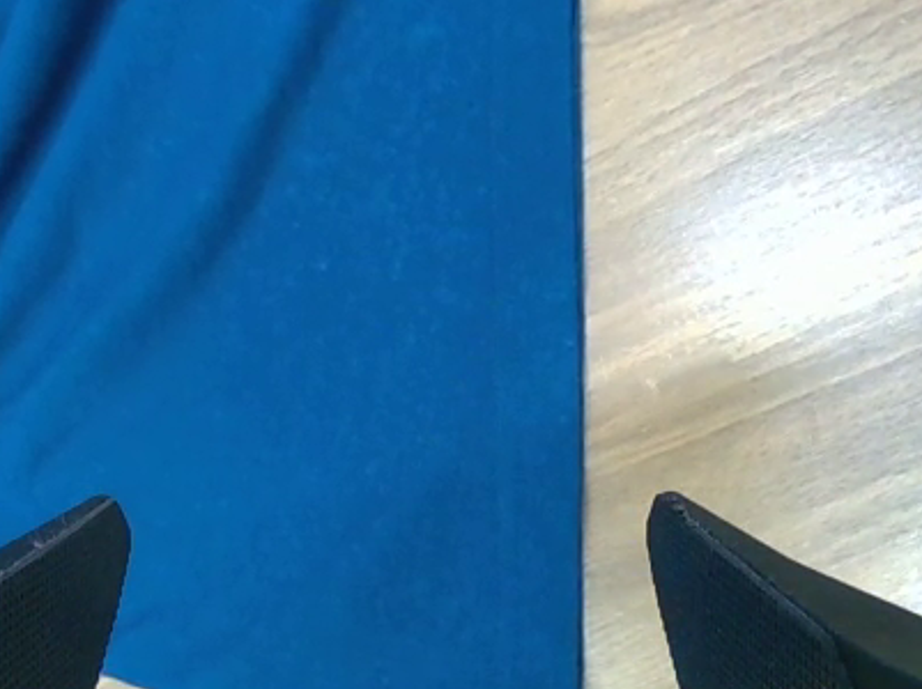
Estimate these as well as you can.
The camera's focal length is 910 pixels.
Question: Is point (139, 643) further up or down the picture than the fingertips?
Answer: down

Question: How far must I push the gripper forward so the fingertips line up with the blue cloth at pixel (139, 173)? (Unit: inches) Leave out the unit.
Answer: 7.0

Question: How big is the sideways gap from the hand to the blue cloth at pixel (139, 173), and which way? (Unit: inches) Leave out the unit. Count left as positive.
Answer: +3.5

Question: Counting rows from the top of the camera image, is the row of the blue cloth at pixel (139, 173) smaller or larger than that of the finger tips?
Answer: smaller

